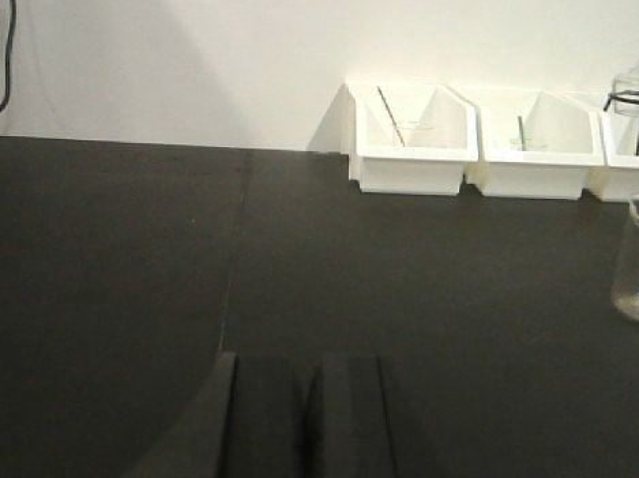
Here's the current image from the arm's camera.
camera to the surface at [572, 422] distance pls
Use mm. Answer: Roughly 431 millimeters.
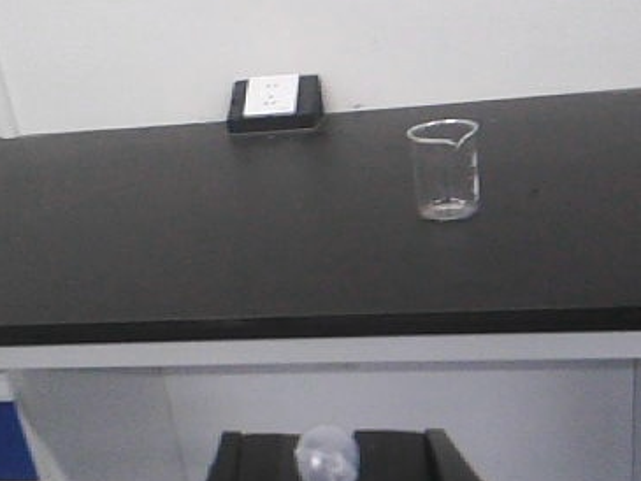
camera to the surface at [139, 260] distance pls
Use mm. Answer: Roughly 960 millimeters.
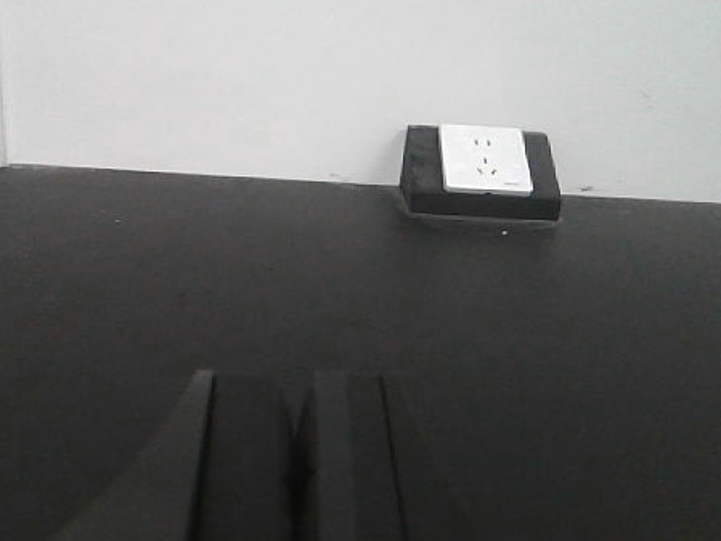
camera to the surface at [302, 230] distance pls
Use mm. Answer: Roughly 692 millimeters.
